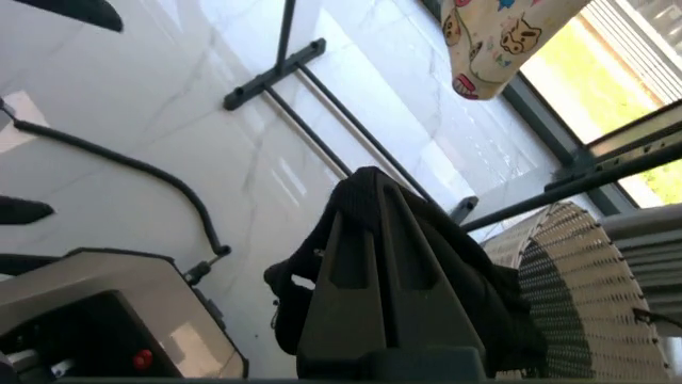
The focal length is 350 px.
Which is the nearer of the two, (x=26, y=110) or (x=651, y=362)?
(x=651, y=362)

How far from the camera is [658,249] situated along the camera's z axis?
0.943 m

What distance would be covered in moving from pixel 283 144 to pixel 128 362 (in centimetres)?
61.0

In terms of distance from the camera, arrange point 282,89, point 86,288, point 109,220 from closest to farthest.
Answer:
point 86,288 < point 109,220 < point 282,89

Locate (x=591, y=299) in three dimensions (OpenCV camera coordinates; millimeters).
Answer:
(518, 219, 696)

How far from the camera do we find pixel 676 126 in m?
0.888

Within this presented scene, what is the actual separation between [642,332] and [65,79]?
1.379m

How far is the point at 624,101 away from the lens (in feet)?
3.413

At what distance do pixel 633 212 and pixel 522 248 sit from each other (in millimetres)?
737

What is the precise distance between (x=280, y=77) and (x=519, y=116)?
0.819 m

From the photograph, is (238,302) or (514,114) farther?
(514,114)

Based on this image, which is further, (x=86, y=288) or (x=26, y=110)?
(x=26, y=110)

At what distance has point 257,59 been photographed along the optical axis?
1.009 meters

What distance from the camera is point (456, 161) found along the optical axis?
3.529ft

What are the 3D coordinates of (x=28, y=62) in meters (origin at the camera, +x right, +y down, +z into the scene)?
(-0.774, -0.322, 0.841)

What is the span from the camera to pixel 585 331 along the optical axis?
0.711 meters

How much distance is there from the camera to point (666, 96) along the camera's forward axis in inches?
38.00

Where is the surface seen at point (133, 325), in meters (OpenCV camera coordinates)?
(-0.355, 0.231, 0.586)

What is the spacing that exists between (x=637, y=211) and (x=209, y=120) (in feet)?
4.144

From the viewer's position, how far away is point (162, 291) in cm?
61.6

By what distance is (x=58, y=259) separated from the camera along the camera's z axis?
583 mm

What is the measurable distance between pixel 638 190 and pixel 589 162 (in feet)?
0.679

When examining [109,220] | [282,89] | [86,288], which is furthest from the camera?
[282,89]
